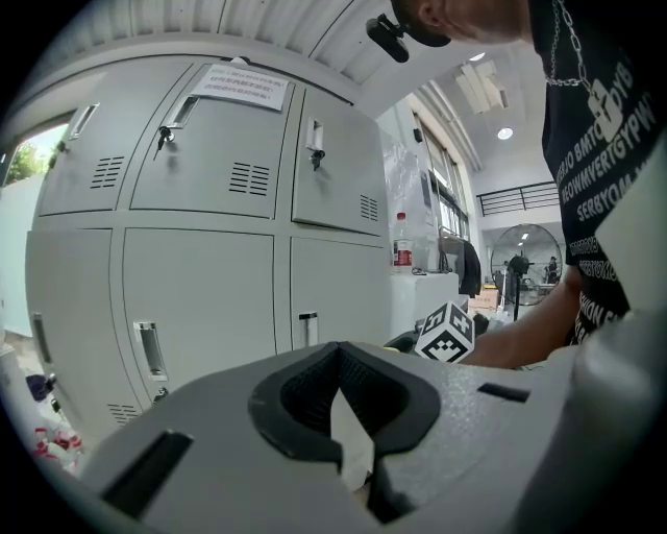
(1) Please tell me the depth of point (440,137) as seen from the camera.
Solution: Approx. 3.03 metres.
(2) Please tell me the depth of point (473,201) as seen from the camera.
Solution: Approx. 3.68 metres.
(3) Please tell me the depth of point (255,304) as seen from the camera.
Solution: Approx. 0.25 metres.
